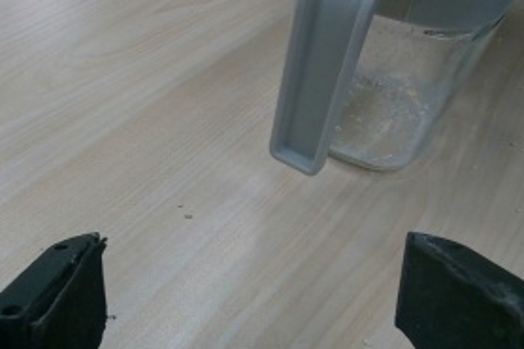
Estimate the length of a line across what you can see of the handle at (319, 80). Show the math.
True size ≈ 2.2 cm
Opposite edges: (284, 69), (347, 89)
Size in pixels = √((347 - 284)² + (89 - 69)²) = 66 px
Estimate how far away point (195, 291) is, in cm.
15.3
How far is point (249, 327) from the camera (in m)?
0.14
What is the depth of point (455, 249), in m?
0.09
